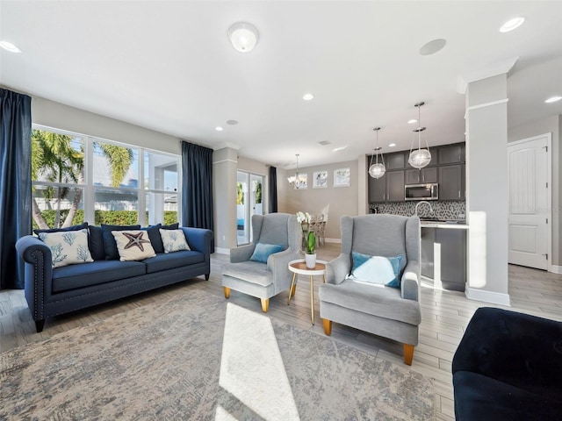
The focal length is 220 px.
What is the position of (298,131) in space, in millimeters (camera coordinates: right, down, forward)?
(365, -1696, 4609)

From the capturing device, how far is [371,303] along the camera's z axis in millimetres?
1674

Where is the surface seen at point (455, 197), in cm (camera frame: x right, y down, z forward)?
(434, -32, 538)

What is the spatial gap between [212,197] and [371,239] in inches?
173

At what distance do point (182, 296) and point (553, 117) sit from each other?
677cm

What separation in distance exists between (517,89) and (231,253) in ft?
14.9

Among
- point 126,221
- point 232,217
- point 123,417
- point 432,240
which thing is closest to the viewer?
point 123,417

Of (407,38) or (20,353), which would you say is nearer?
(20,353)

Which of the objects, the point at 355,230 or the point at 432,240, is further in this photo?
the point at 432,240

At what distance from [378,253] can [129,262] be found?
293cm

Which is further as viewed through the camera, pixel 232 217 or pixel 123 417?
pixel 232 217

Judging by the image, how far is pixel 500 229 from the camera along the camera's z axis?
8.34 feet

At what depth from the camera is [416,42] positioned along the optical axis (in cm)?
214

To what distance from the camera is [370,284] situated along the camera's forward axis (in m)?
2.00

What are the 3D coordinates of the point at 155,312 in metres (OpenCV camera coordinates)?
(-1.38, 1.13, 2.38)

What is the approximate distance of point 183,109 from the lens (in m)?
3.58

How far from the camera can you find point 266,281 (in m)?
2.32

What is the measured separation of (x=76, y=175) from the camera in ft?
11.8

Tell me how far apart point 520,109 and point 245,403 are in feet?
18.2

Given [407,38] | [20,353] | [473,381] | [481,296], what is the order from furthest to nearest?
1. [481,296]
2. [407,38]
3. [20,353]
4. [473,381]

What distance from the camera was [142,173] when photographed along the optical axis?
14.5 feet

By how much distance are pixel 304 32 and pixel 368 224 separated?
1.98m

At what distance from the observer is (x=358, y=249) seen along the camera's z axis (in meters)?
2.31
